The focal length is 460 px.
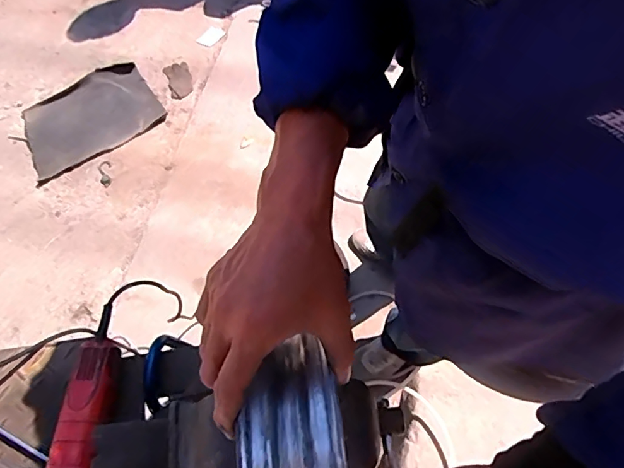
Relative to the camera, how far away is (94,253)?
1420 millimetres

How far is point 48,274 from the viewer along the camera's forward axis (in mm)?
1393

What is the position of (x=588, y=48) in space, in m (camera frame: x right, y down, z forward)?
(0.120, -0.081, 0.201)

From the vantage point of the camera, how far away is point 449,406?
119.4cm

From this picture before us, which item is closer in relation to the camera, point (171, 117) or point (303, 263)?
point (303, 263)

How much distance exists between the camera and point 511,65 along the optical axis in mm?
244

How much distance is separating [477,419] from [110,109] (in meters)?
1.525

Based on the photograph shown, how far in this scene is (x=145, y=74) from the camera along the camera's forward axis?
67.40 inches

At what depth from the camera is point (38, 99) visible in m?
1.653

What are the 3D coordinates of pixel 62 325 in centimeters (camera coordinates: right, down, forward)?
(-71.6, 26.3, 132.8)

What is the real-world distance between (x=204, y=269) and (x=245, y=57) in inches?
33.15

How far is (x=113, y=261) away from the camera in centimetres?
141.3

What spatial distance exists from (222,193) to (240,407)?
1252 millimetres

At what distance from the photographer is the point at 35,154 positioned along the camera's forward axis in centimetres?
153.2

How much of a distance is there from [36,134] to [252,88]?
76.0 cm

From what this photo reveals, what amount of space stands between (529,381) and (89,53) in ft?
6.018

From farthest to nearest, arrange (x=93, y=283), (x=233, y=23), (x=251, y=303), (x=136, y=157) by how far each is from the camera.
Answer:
(x=233, y=23) > (x=136, y=157) > (x=93, y=283) > (x=251, y=303)

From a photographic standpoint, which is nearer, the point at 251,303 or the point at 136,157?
the point at 251,303

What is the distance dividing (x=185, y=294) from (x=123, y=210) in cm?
35.5

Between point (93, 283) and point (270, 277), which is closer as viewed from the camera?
point (270, 277)

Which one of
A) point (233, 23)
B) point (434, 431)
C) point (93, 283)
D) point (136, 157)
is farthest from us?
point (233, 23)

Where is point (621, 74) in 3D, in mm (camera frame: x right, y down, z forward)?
(135, -70, 203)

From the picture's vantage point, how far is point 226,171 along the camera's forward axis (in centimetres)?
154.8
